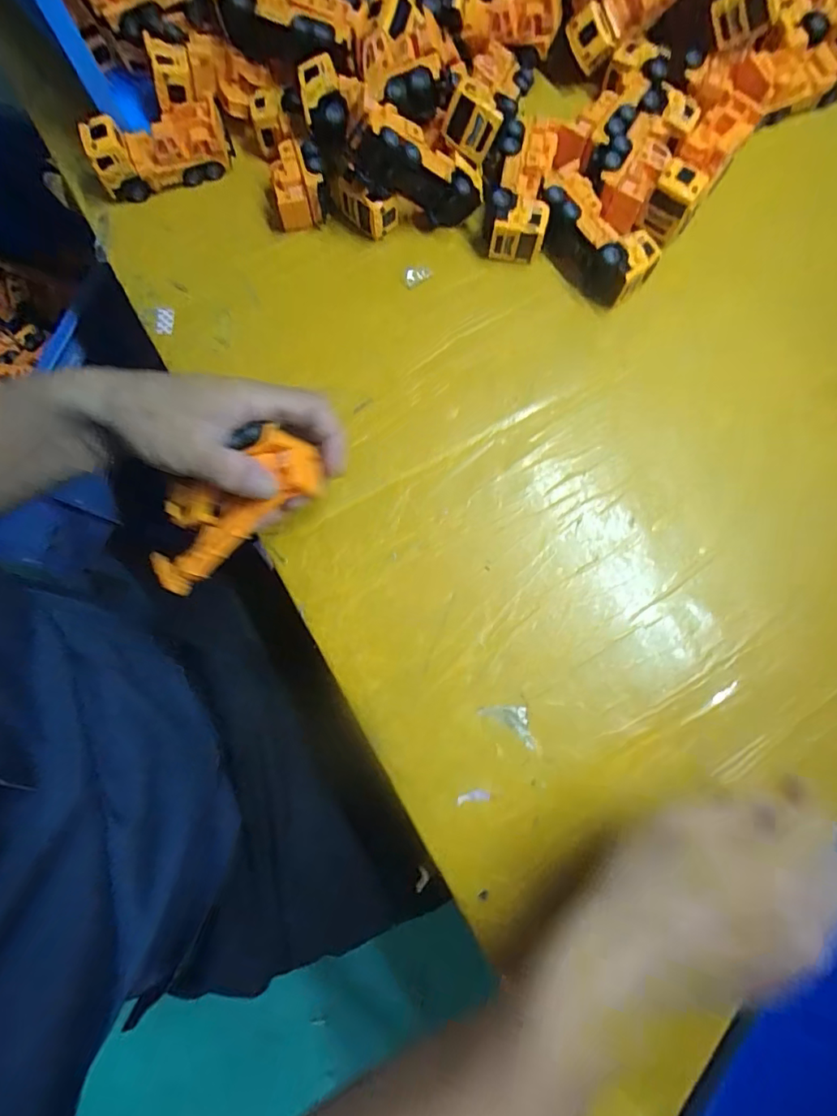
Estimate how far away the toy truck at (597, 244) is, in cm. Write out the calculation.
Opposite edges: (543, 183), (649, 276)
Real size ≈ 10.7 cm
Size in the image = sqrt((649 - 543)^2 + (276 - 183)^2) = 141 px
Focal length ≈ 530 px
Distance from the camera = focal length * real size / size in the image = 530 * 10.7 / 141 = 40.2 cm
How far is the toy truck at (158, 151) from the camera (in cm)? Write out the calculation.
Opposite edges: (89, 163), (224, 128)
Real size ≈ 10.9 cm
Size in the image = sqrt((224 - 89)^2 + (163 - 128)^2) = 139 px
Distance from the camera = focal length * real size / size in the image = 530 * 10.9 / 139 = 41.6 cm
